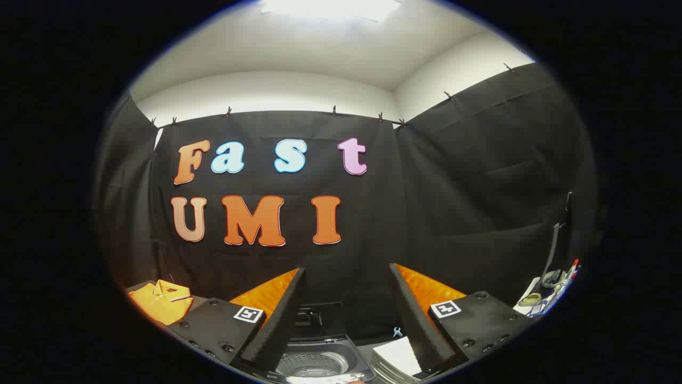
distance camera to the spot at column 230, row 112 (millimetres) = 988
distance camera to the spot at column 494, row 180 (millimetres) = 698
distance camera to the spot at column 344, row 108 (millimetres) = 1503
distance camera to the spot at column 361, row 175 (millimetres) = 1093
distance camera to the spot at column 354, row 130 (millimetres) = 1170
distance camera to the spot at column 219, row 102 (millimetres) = 1011
